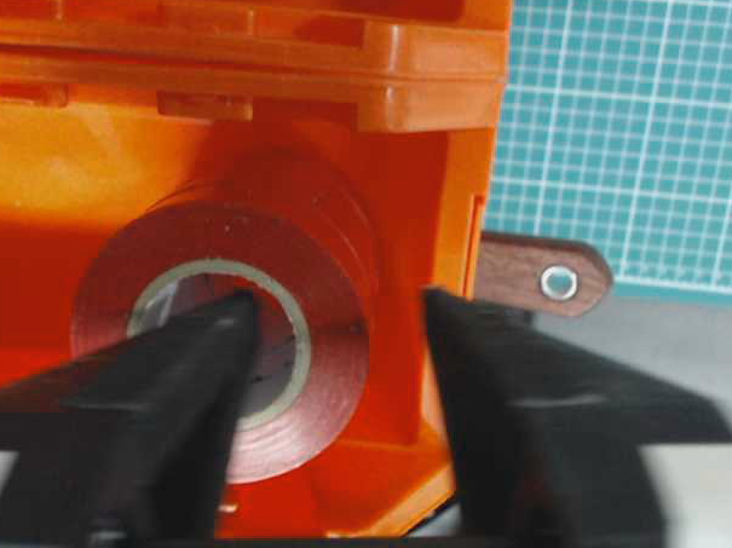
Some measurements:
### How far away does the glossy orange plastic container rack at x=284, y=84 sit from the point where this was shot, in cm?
Approx. 14.0 centimetres.

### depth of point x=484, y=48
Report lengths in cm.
Approx. 16.1 centimetres.

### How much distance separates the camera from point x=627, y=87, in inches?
Approx. 16.1 inches.

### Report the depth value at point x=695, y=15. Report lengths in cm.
Approx. 39.5 centimetres.

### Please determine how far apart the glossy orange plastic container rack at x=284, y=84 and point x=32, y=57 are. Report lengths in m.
Approx. 0.047 metres.

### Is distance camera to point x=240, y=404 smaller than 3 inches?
Nope.

